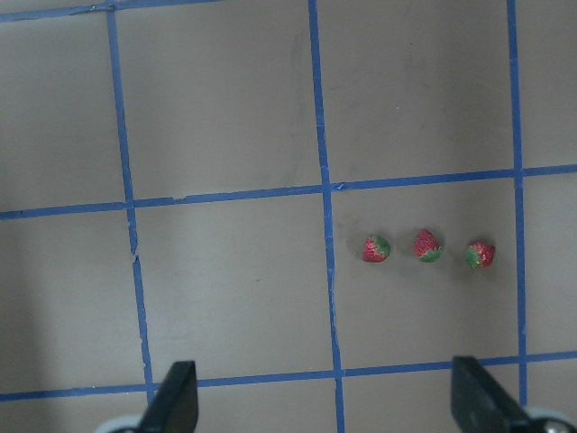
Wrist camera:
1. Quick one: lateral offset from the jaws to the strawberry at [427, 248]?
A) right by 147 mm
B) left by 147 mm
A
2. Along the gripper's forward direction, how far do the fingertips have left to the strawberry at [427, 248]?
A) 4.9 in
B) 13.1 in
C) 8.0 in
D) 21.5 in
B
